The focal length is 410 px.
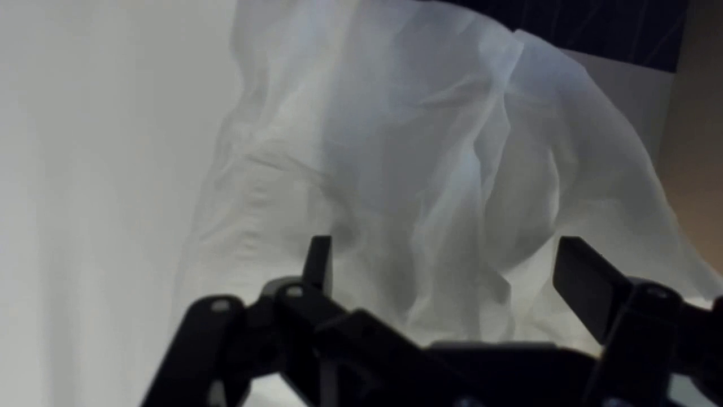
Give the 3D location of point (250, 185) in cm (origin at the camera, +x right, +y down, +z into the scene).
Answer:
(-4.8, -0.9, 17.5)

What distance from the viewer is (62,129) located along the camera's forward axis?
158mm

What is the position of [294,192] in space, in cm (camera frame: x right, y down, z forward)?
(-3.0, -0.6, 17.6)

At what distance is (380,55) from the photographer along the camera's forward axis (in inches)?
6.41

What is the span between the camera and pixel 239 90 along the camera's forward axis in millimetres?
165

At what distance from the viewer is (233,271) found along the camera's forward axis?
183 millimetres

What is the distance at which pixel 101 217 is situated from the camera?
169mm

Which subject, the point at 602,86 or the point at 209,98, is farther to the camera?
the point at 602,86

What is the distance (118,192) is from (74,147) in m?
0.023

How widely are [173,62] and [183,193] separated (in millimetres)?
51

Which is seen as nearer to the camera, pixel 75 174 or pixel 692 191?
pixel 75 174

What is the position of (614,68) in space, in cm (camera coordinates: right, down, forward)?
(11.6, -6.4, 19.3)

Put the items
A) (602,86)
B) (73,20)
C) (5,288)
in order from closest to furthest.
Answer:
(73,20)
(5,288)
(602,86)

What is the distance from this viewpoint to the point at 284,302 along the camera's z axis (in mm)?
107

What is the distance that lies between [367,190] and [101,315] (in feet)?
0.419

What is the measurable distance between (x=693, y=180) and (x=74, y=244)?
0.271 metres

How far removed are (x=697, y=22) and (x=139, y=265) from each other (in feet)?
0.878

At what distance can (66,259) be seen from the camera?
0.171m

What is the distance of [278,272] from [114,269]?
6.8 centimetres

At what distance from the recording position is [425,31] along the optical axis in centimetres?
16.0

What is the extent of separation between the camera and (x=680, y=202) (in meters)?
0.197

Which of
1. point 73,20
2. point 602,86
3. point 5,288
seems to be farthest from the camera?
point 602,86
